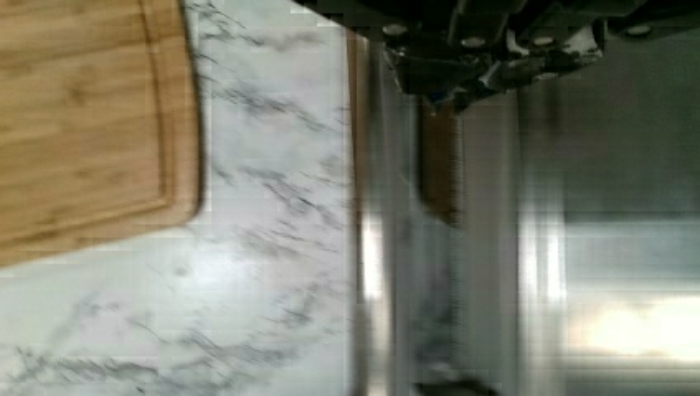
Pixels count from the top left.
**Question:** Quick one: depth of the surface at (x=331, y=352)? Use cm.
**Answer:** 39 centimetres.

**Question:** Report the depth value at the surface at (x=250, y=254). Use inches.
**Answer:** 15 inches.

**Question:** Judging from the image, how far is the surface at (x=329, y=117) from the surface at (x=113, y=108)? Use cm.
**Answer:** 15 centimetres.

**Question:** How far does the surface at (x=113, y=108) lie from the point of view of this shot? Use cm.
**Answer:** 36 centimetres.

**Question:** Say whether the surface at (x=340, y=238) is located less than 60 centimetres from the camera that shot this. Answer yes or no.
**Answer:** Yes.

